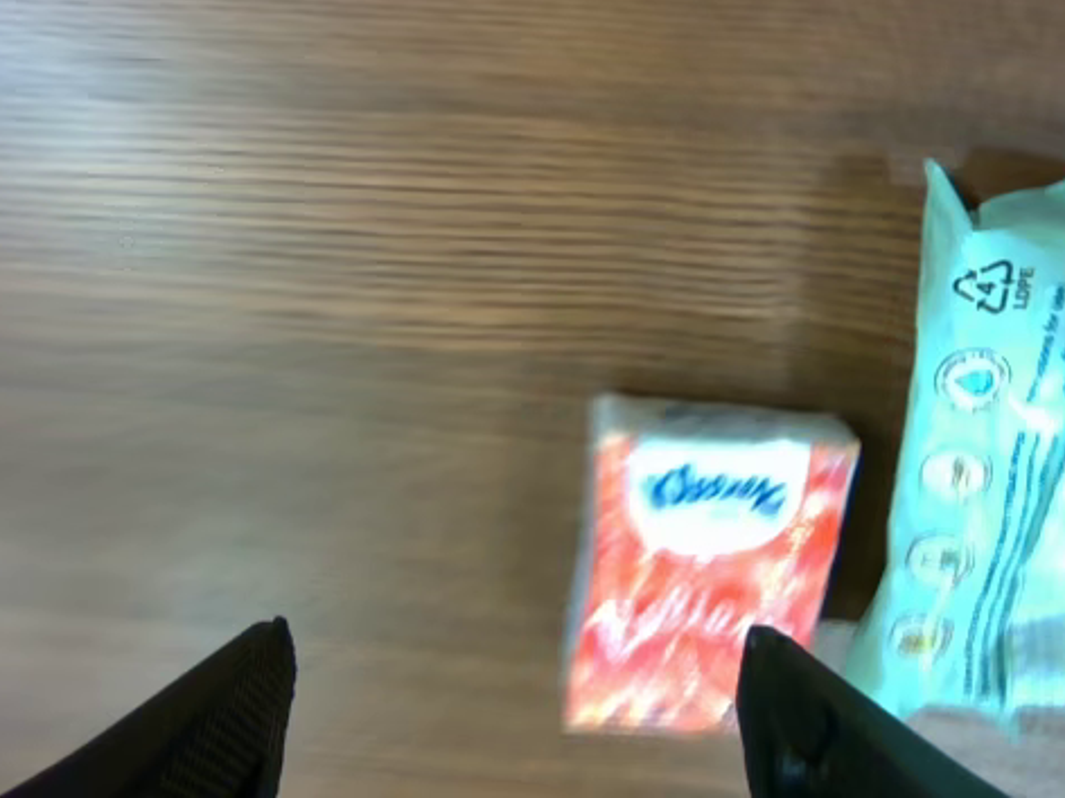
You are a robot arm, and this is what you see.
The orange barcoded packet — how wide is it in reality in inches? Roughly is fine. 2 inches
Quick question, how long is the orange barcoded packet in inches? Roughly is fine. 3 inches
